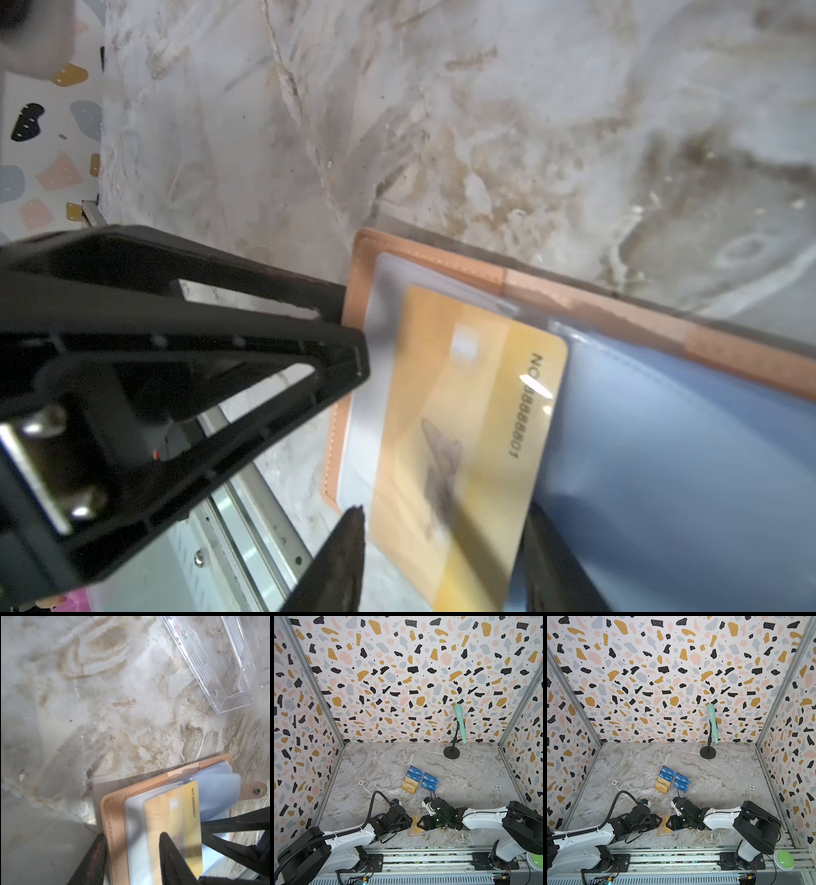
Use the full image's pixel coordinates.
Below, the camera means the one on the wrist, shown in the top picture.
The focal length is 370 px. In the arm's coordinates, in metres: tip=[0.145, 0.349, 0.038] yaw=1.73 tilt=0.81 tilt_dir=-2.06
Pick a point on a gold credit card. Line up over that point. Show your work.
Gold credit card: pixel (466, 400)
Where the gripper would land: (462, 510)
Offset right in the picture ~ 0.002 m
Offset up in the picture ~ 0.029 m
Picture right, in the arm's axes = (cos(yaw), sin(yaw)) = (cos(1.73), sin(1.73)) = (-0.159, 0.987)
Picture up, in the arm's axes = (-sin(yaw), cos(yaw)) = (-0.987, -0.159)
Move = offset right * picture right + offset up * picture up = 0.002 * (-0.159, 0.987) + 0.029 * (-0.987, -0.159) = (-0.029, -0.003) m
Goal = tip + move = (0.145, 0.349) + (-0.029, -0.003) = (0.116, 0.346) m
Length of the move = sqrt((-0.029)**2 + (-0.003)**2) = 0.029 m
Lined up already (within 0.02 m)? 0.029 >= 0.02, so no
